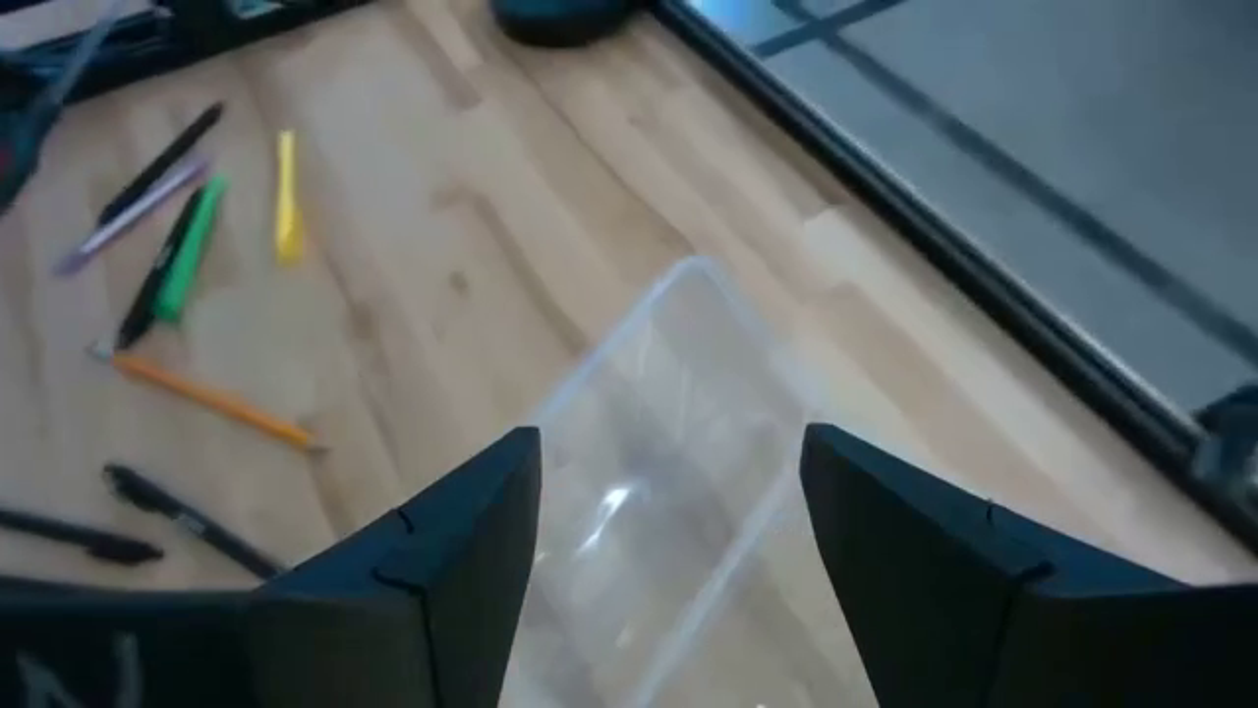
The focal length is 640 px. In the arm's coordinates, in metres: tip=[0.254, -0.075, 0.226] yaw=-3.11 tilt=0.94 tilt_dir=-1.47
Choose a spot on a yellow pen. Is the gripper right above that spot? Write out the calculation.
Yellow pen: pixel (289, 248)
Spot straight below the gripper: (688, 660)
Gap right in the picture: about -0.273 m
Gap up in the picture: about 0.266 m
Picture right, in the arm's axes = (cos(yaw), sin(yaw)) = (cos(-3.11), sin(-3.11)) = (-1.000, -0.032)
Picture up, in the arm's axes = (-sin(yaw), cos(yaw)) = (0.032, -1.000)
Move = gap right * picture right + gap up * picture up = -0.273 * (-1.000, -0.032) + 0.266 * (0.032, -1.000) = (0.282, -0.257) m
Goal = tip + move = (0.254, -0.075) + (0.282, -0.257) = (0.536, -0.332) m
Distance to move = sqrt(0.282^2 + (-0.257)^2) = 0.382 m
Lined up (within 0.02 m)? 0.382 >= 0.02, so no
